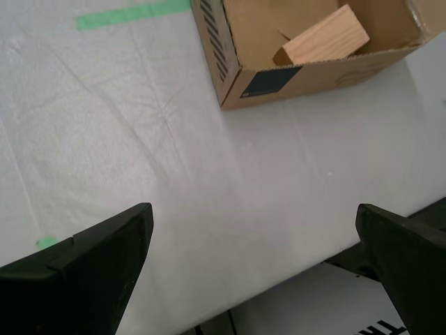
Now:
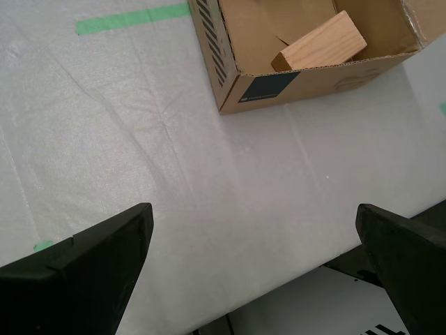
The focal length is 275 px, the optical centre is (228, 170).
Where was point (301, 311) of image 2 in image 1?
[302, 307]
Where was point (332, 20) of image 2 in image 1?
[334, 14]
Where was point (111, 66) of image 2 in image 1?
[112, 62]
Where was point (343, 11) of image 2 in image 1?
[346, 5]
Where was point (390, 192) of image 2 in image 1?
[393, 188]
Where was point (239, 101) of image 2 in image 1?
[241, 96]
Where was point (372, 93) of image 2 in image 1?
[375, 88]
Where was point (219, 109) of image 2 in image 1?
[221, 105]
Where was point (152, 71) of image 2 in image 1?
[153, 67]
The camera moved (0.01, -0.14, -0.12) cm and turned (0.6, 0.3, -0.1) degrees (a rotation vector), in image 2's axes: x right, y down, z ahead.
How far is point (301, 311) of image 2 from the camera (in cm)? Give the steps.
Match in image 1: (302, 307)
Lens distortion: small
Without the rotation = (302, 307) rotated by (-0.6, -0.3, 0.1) degrees = (301, 311)
Disparity in x = 301 - 301 = 0 px, too small to triangulate
Estimated depth ≈ 66.1 cm
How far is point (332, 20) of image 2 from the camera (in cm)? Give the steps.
Match in image 1: (334, 14)
Lens distortion: small
Without the rotation = (334, 14) rotated by (-0.6, -0.3, 0.1) degrees = (332, 18)
Disparity in y = 18 - 20 = -2 px, too small to triangulate
Estimated depth ≈ 37.3 cm
